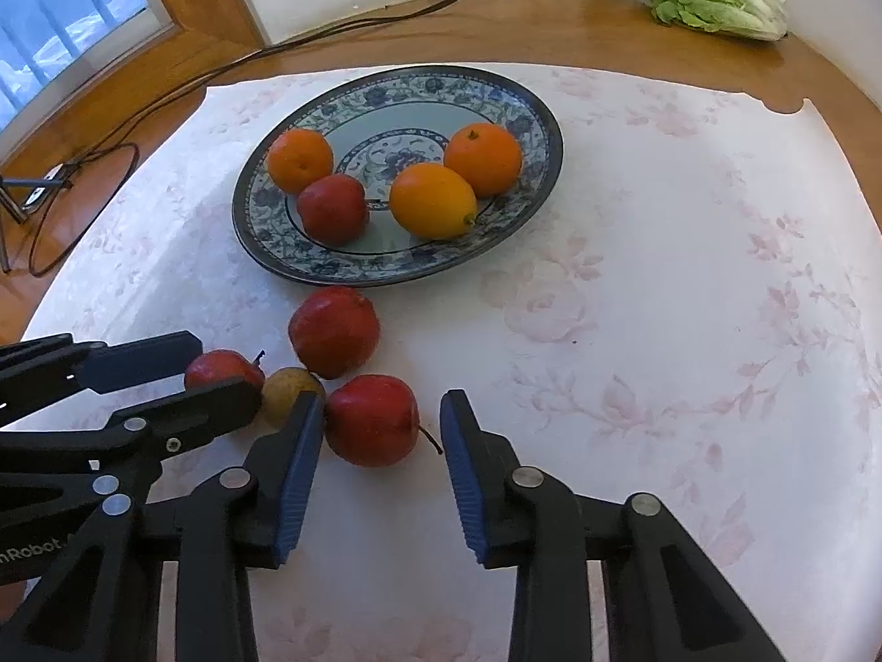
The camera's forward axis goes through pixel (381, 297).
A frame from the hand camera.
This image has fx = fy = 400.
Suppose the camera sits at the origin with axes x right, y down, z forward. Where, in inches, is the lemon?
0.8, -1.5, 6.0
